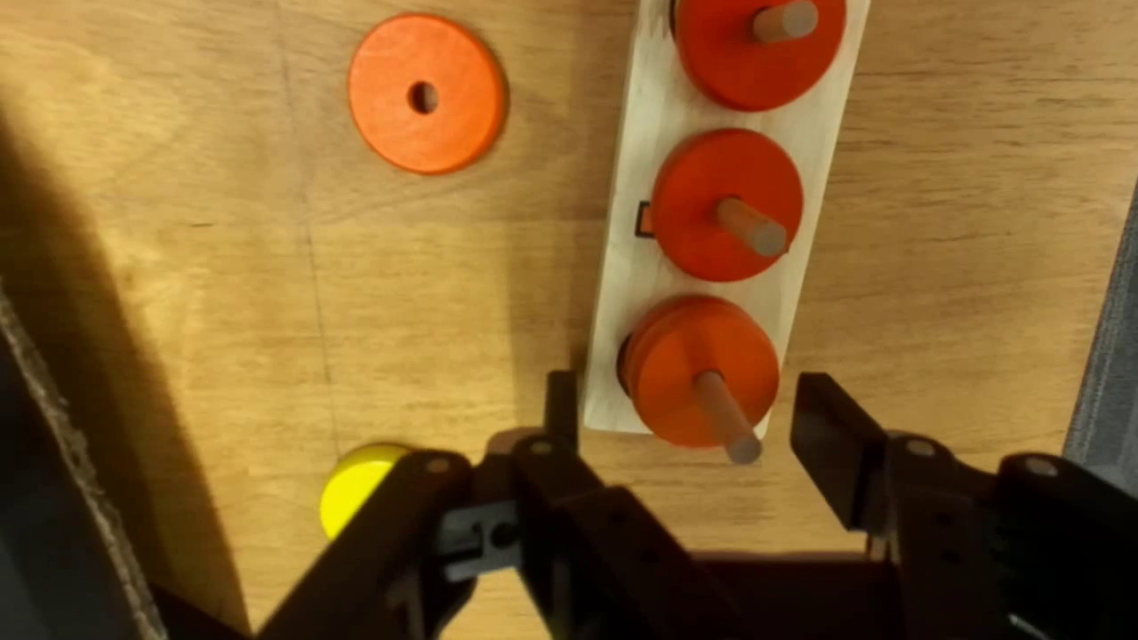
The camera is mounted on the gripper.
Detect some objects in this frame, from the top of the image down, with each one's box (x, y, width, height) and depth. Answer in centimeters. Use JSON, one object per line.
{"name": "wooden peg board", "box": [583, 0, 287, 433], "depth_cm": 16.0}
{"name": "orange wooden disc", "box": [673, 0, 173, 111], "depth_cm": 14.5}
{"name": "orange wooden disc", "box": [349, 14, 157, 160], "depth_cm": 16.4}
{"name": "orange wooden disc", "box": [652, 129, 152, 153], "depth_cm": 15.4}
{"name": "orange wooden disc", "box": [626, 296, 153, 151], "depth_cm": 16.1}

